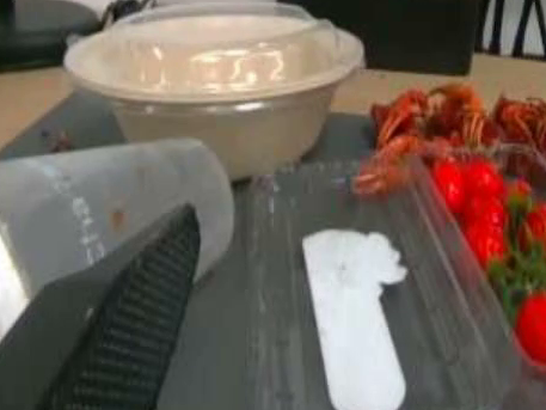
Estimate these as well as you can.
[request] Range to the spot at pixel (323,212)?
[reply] 38.0 cm
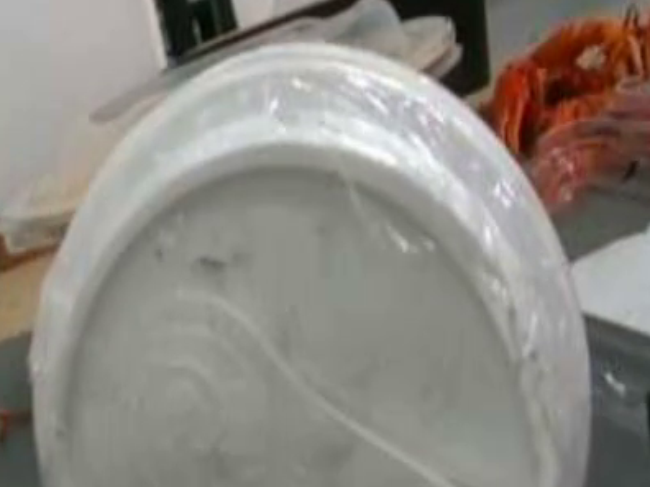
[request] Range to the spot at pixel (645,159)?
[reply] 31.3 cm
